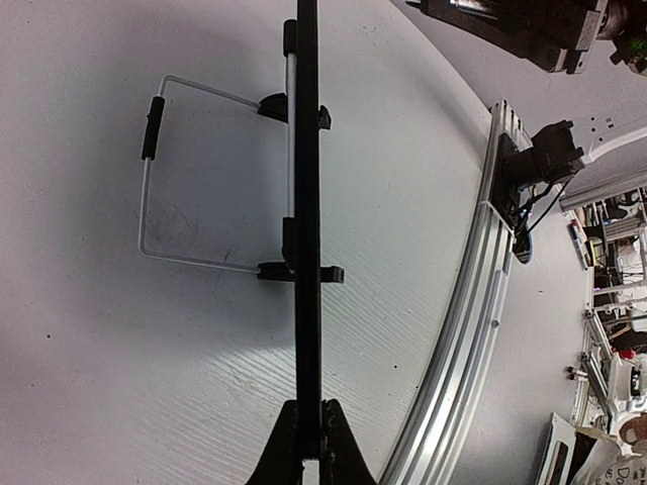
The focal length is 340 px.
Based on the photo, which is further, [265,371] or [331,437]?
[265,371]

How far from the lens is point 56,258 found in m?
0.196

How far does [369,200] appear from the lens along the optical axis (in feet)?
1.191

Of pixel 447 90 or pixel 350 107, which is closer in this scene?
pixel 350 107

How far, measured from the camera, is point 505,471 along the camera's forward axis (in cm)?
38.4

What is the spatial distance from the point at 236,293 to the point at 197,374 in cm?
7.0

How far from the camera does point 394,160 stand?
0.404m

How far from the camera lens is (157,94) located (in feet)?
0.866

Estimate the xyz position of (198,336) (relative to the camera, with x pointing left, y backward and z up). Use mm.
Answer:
(87, -240, -75)

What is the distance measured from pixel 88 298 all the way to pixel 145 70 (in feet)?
0.666

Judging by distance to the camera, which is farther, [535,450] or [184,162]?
[535,450]

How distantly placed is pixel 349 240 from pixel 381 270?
1.91 inches

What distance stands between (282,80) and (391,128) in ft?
0.509

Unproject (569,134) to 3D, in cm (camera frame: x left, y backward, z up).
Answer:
(-39.0, -41.2, 15.5)

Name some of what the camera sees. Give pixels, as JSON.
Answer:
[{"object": "wire stand", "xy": [152, 202]}]

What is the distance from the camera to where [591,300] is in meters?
0.738

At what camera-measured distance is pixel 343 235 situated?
1.093 feet

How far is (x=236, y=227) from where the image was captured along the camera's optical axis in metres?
0.277
